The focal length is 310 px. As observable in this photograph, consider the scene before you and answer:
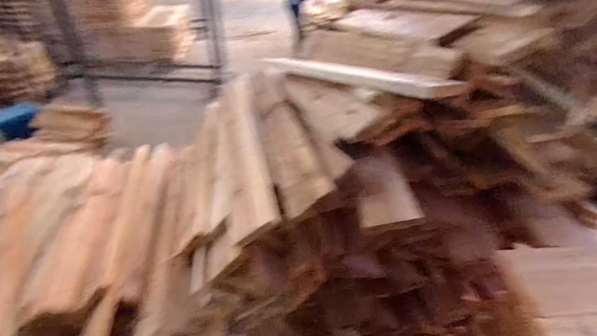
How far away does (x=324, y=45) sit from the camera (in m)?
0.811

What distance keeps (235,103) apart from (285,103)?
0.169 meters

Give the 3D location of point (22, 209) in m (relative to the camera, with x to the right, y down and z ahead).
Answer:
(-0.737, 0.112, 0.835)

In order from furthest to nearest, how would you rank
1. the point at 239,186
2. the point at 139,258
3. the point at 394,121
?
the point at 139,258 > the point at 239,186 > the point at 394,121

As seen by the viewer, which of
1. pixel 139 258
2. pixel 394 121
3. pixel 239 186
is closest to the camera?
pixel 394 121

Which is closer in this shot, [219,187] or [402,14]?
[219,187]

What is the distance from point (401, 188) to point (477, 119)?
221 mm

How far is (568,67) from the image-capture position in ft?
1.891

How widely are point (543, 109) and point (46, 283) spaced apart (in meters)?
1.077

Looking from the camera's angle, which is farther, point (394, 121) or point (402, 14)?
point (402, 14)

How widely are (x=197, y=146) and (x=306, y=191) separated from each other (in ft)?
1.437

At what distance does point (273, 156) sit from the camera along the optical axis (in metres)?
0.590

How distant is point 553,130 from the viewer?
0.635m

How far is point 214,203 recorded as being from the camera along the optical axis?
24.60 inches

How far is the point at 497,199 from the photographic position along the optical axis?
612 mm

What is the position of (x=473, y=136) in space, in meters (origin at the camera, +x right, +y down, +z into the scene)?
(0.335, -0.060, 0.600)

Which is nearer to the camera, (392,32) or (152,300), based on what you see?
(152,300)

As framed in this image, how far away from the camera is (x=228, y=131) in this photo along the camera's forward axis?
29.51 inches

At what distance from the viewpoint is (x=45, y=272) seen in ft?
2.169

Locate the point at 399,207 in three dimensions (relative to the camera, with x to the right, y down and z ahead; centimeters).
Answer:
(15.8, 6.1, 48.7)

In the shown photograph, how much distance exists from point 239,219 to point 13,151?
2267 mm

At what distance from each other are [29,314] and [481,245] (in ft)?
2.968

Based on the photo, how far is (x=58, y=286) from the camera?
64.9cm
